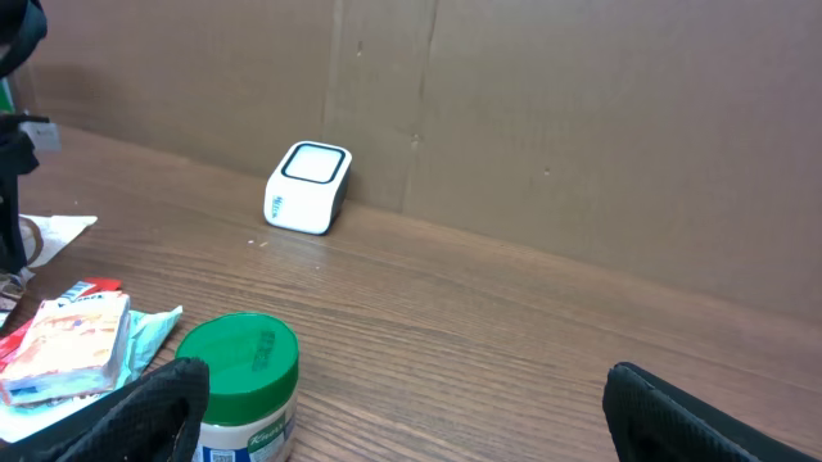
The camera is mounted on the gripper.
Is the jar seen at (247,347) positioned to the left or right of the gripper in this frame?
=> left
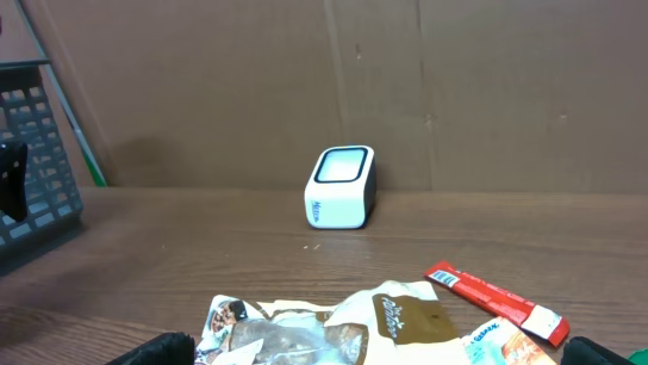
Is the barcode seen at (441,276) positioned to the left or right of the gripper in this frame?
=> right
